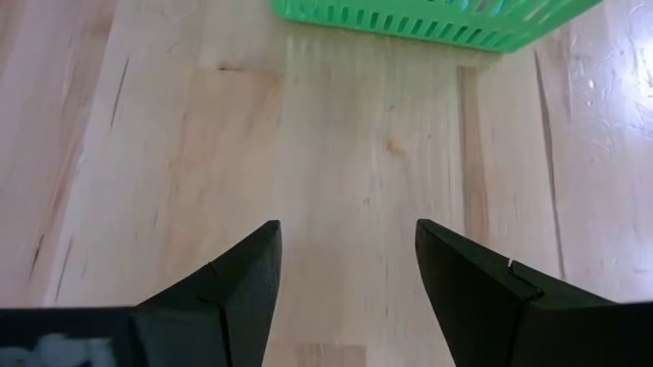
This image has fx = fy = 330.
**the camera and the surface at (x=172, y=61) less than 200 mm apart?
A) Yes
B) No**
A)

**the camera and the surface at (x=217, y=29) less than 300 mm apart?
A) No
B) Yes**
B)

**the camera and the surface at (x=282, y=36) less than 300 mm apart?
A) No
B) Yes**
B)

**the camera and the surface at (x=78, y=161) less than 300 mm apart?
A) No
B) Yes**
B)

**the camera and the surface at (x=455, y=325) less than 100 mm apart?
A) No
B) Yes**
B)

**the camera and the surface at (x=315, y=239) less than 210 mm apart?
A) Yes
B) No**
A)

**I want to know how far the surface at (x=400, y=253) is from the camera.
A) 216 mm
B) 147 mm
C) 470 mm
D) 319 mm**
B)

